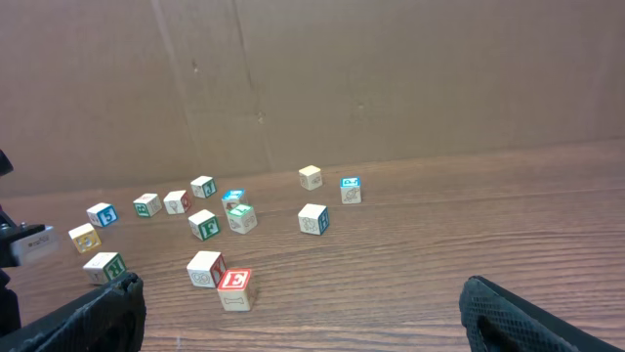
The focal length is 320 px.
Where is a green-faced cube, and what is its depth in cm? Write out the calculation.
Pixel: (202, 220)
Opposite edges: (198, 212), (210, 236)
Size in pixels = √((210 - 198)² + (236 - 212)²) = 27 px
Physical size ≈ 4.0 cm
Distance = focal length × physical size / size in pixels = 320 × 4.0 / 27 = 47.4 cm
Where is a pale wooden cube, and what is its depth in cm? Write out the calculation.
Pixel: (207, 264)
Opposite edges: (206, 251), (206, 286)
Size in pixels = 286 - 251 = 35 px
Physical size ≈ 4.0 cm
Distance = focal length × physical size / size in pixels = 320 × 4.0 / 35 = 36.6 cm
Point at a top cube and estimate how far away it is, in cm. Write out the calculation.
Pixel: (311, 181)
Opposite edges: (309, 166), (312, 190)
Size in pixels = √((312 - 309)² + (190 - 166)²) = 24 px
Physical size ≈ 4.1 cm
Distance = focal length × physical size / size in pixels = 320 × 4.1 / 24 = 54.7 cm
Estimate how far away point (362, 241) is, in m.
0.408
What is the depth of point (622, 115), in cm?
53.1
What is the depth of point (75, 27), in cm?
56.6
